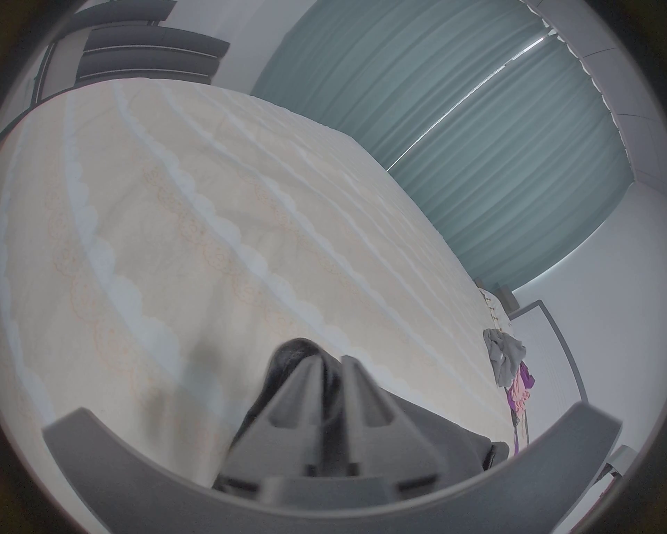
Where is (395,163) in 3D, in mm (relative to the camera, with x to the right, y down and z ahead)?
(508, -837, 1295)

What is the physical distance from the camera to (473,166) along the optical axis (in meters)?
1.060

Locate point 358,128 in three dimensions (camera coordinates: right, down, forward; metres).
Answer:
(0.214, -1.140, 1.259)

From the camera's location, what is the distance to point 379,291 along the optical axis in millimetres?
209

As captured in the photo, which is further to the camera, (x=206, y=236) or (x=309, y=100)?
(x=309, y=100)

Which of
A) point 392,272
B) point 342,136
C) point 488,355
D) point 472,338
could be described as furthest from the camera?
point 342,136

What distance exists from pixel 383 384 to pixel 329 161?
1.334ft

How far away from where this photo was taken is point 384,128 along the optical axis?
3.905ft

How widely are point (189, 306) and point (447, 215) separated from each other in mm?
1690

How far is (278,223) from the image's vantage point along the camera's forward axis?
15.9 cm

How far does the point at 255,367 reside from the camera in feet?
0.286

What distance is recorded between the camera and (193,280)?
88 mm

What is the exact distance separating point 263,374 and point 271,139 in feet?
1.052

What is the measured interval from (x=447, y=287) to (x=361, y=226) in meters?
0.346

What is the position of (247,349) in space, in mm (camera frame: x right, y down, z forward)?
(-47, 46, 90)

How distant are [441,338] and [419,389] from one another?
0.132 metres

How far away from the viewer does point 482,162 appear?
3.327ft

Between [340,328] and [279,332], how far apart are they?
2.10 inches

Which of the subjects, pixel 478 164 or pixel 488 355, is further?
pixel 478 164

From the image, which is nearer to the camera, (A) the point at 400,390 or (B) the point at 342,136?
(A) the point at 400,390

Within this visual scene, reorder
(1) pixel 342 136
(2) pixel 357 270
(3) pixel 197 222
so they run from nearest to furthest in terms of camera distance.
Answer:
(3) pixel 197 222
(2) pixel 357 270
(1) pixel 342 136

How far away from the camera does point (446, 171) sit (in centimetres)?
116.9

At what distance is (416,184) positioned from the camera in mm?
1313
